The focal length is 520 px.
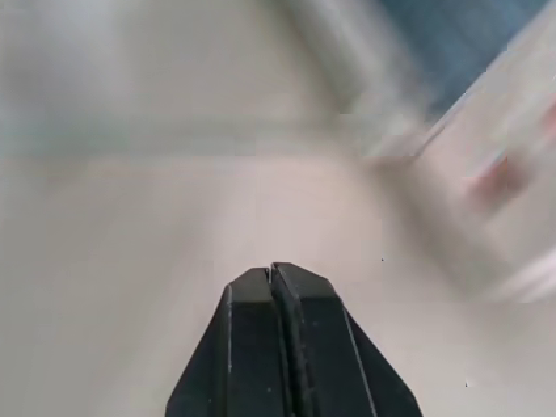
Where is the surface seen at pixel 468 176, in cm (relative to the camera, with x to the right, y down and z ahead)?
(6.8, -1.1, 19.2)

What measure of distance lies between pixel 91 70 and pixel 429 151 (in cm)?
13.4

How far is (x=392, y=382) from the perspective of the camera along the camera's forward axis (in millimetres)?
65

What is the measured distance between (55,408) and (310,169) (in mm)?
130

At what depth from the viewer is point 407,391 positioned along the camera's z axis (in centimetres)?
6.4

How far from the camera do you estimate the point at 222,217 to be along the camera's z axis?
176 millimetres

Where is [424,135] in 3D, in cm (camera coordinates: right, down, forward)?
(5.7, -2.8, 20.8)

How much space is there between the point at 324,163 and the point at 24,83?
0.116 m

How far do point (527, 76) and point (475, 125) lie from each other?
0.024 m

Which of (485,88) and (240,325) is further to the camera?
(485,88)

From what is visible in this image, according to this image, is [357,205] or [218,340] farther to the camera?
[357,205]

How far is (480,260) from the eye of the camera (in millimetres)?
199

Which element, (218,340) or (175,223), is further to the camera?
(175,223)

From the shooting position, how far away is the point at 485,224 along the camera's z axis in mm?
187

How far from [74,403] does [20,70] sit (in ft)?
0.407

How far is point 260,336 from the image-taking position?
6.9cm

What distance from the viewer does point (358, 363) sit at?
6.6cm

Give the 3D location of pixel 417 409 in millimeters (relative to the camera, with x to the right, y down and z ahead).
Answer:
(17, 24, 63)

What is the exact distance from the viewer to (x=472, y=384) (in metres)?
0.174

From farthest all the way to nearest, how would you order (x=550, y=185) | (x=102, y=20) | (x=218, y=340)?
1. (x=102, y=20)
2. (x=550, y=185)
3. (x=218, y=340)

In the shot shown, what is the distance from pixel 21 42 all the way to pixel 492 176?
0.177m

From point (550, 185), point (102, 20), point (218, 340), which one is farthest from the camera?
point (102, 20)

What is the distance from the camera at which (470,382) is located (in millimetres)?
174
